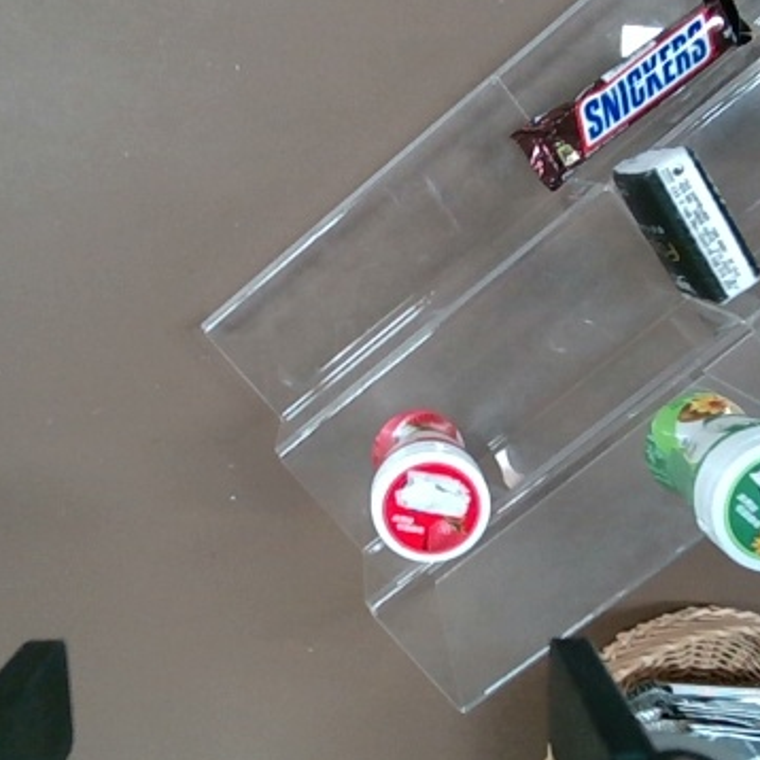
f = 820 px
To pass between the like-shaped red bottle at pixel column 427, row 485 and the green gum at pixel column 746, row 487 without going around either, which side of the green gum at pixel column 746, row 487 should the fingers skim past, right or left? Left.
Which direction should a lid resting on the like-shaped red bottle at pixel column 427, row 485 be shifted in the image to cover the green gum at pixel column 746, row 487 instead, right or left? Right.
